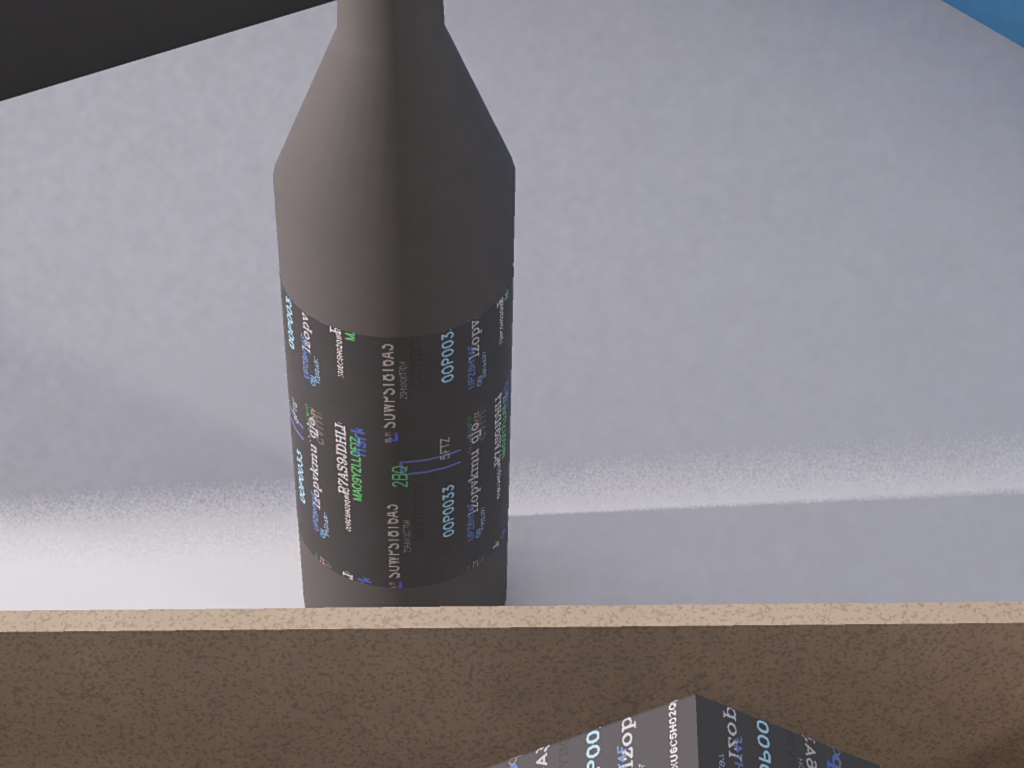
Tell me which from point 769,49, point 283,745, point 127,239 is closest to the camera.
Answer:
point 283,745

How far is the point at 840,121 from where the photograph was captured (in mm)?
990

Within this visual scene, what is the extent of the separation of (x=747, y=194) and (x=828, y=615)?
47.5 centimetres

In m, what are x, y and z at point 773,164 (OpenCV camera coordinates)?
(0.129, -0.108, 0.958)

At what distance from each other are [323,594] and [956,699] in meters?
0.262

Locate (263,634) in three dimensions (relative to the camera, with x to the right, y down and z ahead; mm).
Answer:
(-61, 62, 481)

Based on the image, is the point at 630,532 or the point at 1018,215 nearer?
the point at 630,532

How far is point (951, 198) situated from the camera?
93.8 cm

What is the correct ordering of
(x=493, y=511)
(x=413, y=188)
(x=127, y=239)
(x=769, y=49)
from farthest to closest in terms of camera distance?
(x=769, y=49) → (x=127, y=239) → (x=493, y=511) → (x=413, y=188)

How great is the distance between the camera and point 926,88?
101.7 cm

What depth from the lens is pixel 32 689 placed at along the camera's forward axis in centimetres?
49.2

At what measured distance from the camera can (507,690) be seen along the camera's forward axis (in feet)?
1.631

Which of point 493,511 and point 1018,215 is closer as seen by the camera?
point 493,511

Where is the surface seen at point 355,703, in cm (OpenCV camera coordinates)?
(-4.0, 8.2, 49.9)

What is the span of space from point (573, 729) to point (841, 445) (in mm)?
319

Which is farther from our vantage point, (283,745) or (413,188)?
(413,188)

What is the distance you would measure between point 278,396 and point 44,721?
1.069 ft

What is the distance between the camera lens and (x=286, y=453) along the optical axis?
2.581 ft

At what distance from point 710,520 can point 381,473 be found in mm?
172

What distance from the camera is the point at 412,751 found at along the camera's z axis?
0.511 m

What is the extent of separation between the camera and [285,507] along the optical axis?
2.500 feet

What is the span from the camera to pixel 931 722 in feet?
1.672

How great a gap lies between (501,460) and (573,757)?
0.933 feet
